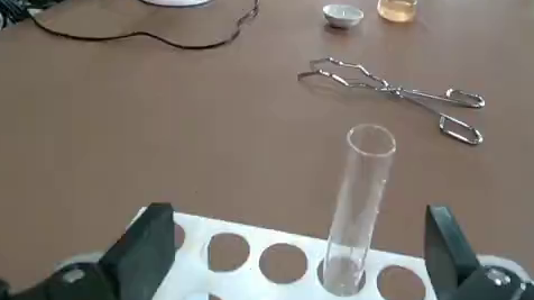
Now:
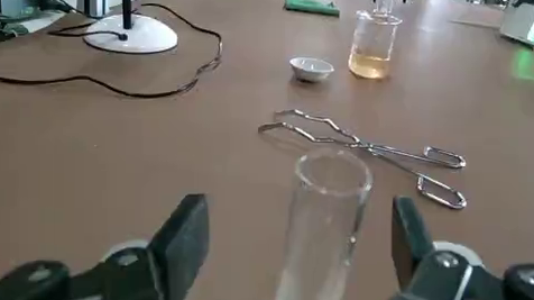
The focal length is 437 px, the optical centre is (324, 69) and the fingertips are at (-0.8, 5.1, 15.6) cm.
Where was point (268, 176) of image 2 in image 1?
[309, 119]
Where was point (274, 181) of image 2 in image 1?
[313, 124]
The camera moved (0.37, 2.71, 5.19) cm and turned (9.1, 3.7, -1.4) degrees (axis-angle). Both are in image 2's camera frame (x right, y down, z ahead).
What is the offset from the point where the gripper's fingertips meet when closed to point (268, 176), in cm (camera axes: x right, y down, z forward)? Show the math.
Same point in image 1: (309, 119)
Lens distortion: small, but the parallax is too slight for a reliable depth
Depth ~ 40.9 cm
Right of the camera = (x - centre x) * depth / focal length = (268 - 324) * 40.9 / 437 = -5.2 cm
Down from the camera = (y - centre y) * depth / focal length = (176 - 69) * 40.9 / 437 = 10.0 cm
Offset = (right, down, depth) - fingertips = (-5.2, 10.0, 40.9) - (-0.8, 5.1, 15.6) = (-4.4, 4.9, 25.3) cm
Would closing now pinch that exact spot? no
